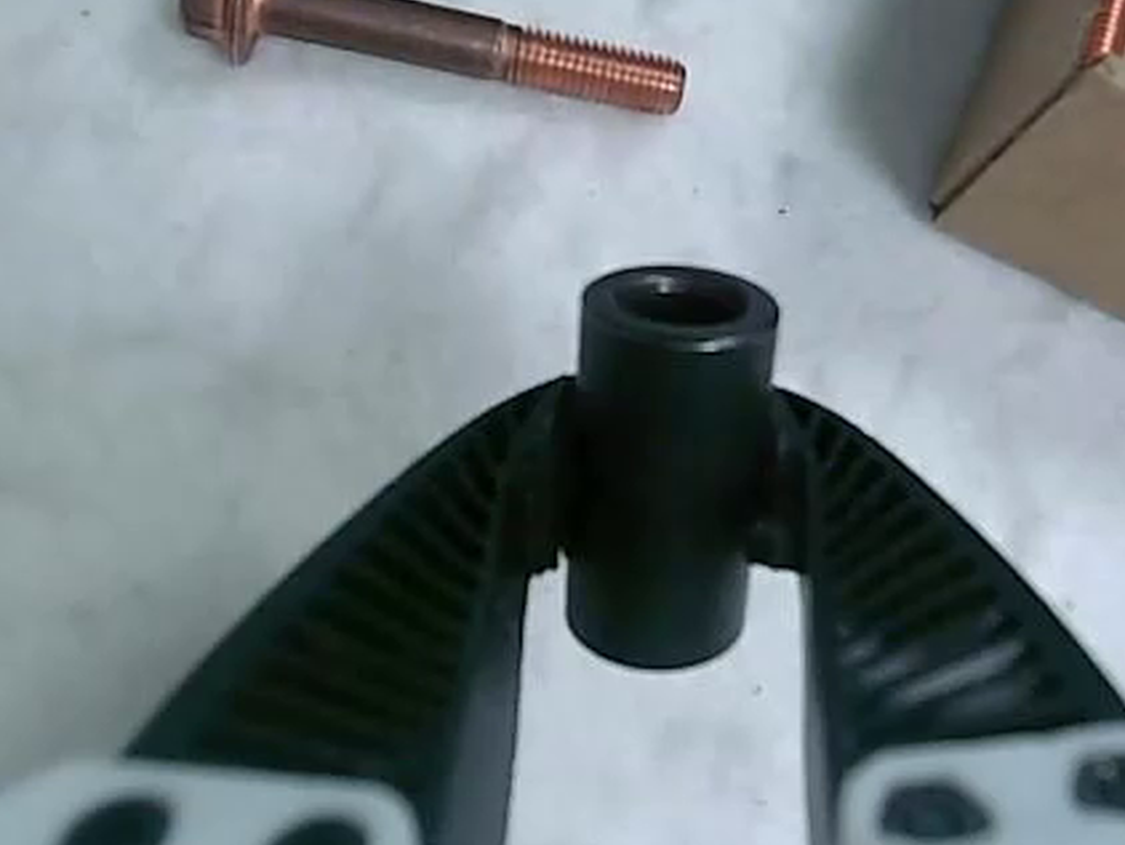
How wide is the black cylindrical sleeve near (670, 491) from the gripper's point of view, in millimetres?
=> 22 millimetres
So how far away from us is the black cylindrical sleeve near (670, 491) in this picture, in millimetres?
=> 119 millimetres
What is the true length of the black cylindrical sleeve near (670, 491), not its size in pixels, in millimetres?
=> 42 millimetres
